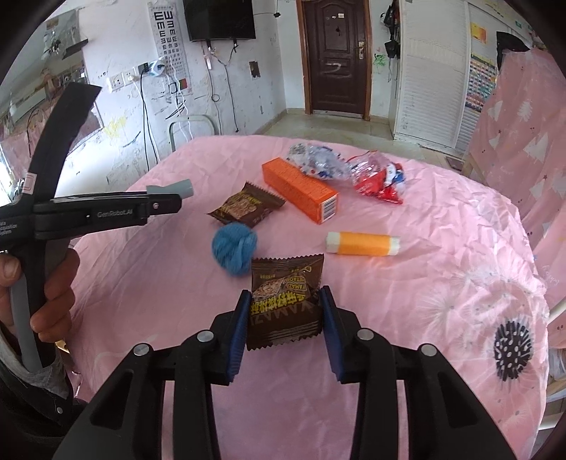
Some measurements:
Input: Which is at less depth: the spot at pixel <136, 325> or the brown snack packet seen at <284, 304>?
Output: brown snack packet seen at <284, 304>
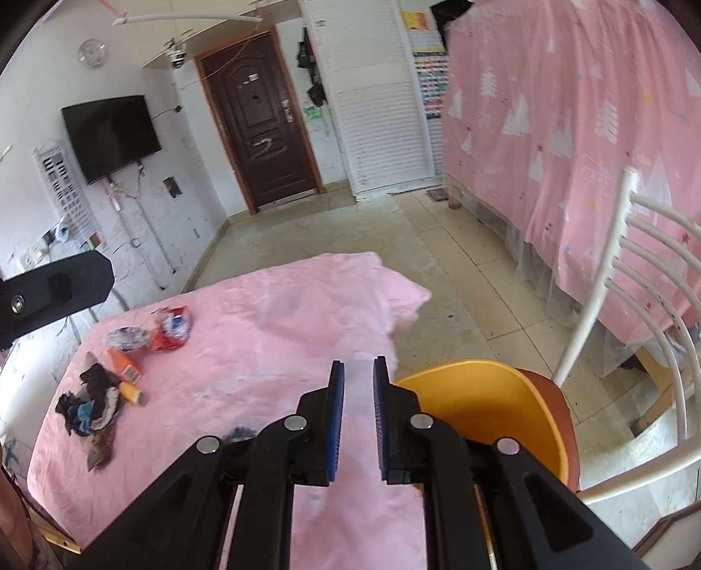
Input: Which is at less depth: the dark door seen at <259, 123> or the brown seat seen at <554, 399>?
Output: brown seat
